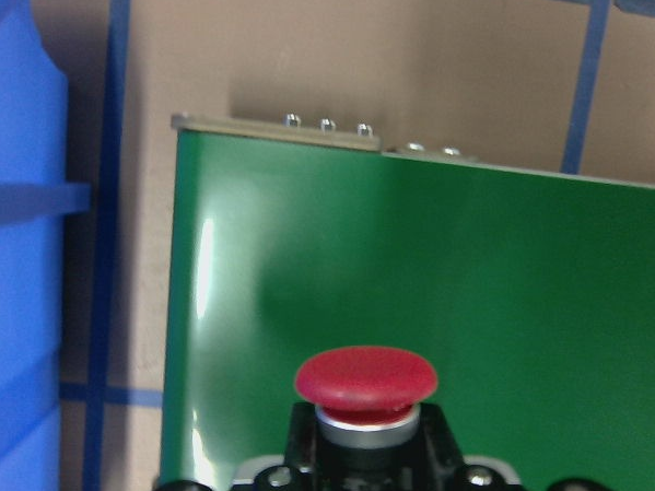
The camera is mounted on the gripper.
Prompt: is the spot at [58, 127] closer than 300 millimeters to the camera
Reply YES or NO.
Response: YES.

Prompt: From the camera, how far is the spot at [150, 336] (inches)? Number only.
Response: 11

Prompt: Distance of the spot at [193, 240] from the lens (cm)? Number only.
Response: 20

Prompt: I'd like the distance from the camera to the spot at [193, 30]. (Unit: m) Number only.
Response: 0.26

